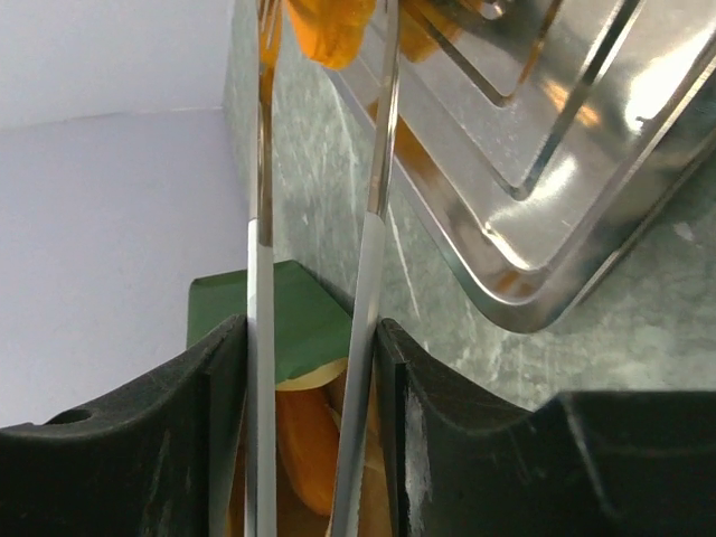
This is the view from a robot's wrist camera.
The depth at the surface at column 204, row 326 is 39.1 centimeters.
The real-world distance between the surface at column 675, row 379 and the surface at column 663, row 158 is approximately 6.1 centimeters.
The surface at column 663, row 158 has a depth from the camera of 11.9 centimeters.
Straight-line distance, the surface at column 204, row 326 to the surface at column 468, row 49: 29.5 centimeters.
Measured from the camera, the surface at column 675, row 379 is 13.6 centimeters away.
The surface at column 468, row 49 lies at roughly 18.5 centimeters from the camera.
The camera is separated from the surface at column 220, row 28 by 58.9 centimeters.
